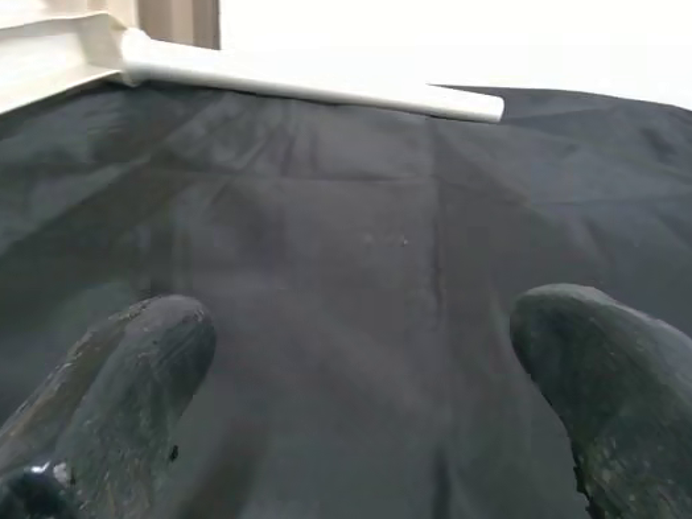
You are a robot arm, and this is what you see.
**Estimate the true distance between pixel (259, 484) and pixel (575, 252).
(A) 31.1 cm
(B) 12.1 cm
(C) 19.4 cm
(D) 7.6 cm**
(C)

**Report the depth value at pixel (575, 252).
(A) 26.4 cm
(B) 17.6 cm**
(A)

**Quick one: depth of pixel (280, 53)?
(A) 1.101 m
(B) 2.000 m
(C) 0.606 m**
(C)

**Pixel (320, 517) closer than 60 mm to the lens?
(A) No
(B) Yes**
(A)

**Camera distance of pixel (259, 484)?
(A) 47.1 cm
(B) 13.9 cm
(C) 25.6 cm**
(B)

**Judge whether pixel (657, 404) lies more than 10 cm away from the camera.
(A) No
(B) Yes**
(A)

